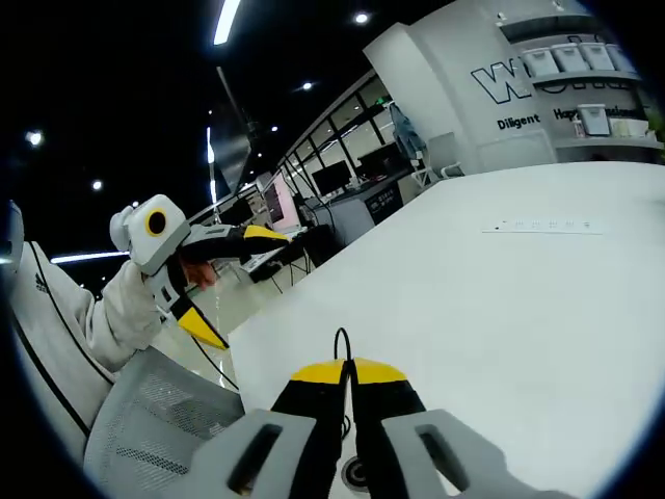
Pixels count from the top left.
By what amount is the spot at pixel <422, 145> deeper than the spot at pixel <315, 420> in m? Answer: 2.103 m
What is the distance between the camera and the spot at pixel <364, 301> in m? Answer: 0.413 m
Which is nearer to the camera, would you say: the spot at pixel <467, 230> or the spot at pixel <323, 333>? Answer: the spot at pixel <323, 333>
